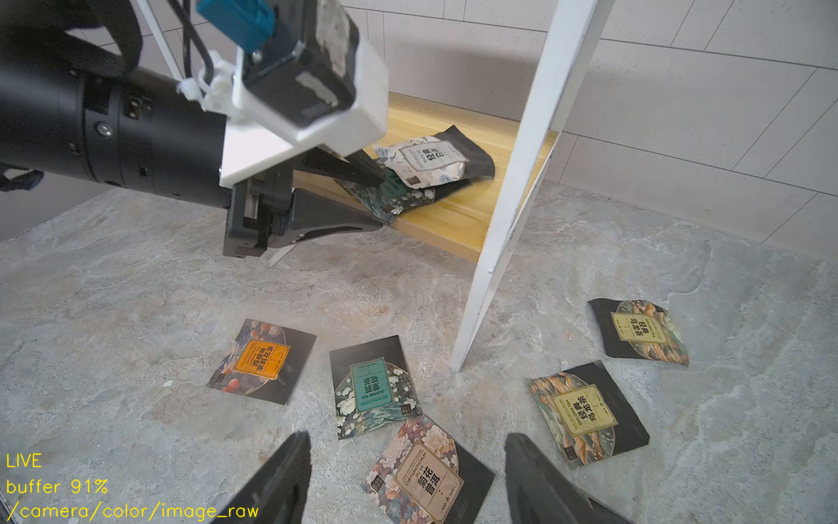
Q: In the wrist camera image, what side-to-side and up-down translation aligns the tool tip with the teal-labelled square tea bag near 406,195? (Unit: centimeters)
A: left by 0.2, up by 3.8
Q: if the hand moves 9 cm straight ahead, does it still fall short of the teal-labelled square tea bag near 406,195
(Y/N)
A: Y
